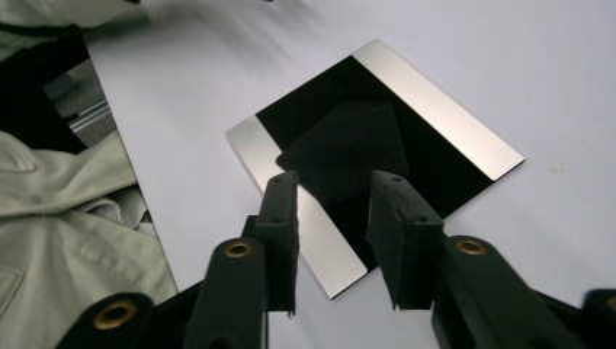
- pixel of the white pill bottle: not found
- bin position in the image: not visible
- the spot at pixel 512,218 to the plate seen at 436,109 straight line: 0.10 metres
